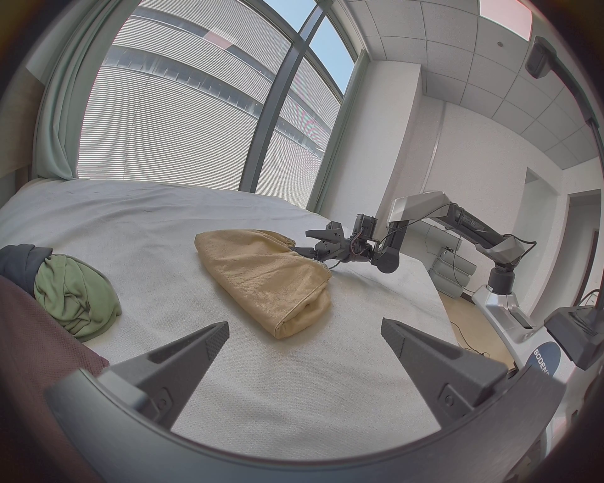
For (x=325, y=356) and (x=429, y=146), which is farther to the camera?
(x=429, y=146)

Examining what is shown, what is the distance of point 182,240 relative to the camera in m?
0.309

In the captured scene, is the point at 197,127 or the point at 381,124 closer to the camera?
the point at 197,127

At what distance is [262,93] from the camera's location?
110.9 cm

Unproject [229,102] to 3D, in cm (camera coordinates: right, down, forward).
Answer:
(-55.6, -107.4, 95.4)

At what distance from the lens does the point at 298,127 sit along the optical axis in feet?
4.941

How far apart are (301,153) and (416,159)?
187.2cm

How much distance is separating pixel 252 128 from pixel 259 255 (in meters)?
1.454

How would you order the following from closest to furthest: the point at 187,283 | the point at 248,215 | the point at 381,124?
the point at 187,283
the point at 248,215
the point at 381,124

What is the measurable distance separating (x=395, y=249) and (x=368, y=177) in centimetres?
181.6

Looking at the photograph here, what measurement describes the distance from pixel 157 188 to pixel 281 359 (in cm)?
89.4

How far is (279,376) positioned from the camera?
0.143 m

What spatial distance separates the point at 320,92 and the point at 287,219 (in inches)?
71.03

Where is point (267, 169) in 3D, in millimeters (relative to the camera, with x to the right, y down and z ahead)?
(-332, -703, 1483)

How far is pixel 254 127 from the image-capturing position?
4.067 ft

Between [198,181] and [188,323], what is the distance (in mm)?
1265

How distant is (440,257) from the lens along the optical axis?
186.6 centimetres

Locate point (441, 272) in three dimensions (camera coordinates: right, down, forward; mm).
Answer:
(1931, 422, 1797)

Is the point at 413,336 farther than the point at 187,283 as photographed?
No

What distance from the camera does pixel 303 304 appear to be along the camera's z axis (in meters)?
0.222

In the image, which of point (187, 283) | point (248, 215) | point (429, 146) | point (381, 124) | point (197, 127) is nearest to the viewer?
point (187, 283)

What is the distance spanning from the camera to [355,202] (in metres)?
2.005

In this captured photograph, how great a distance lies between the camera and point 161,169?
808 mm
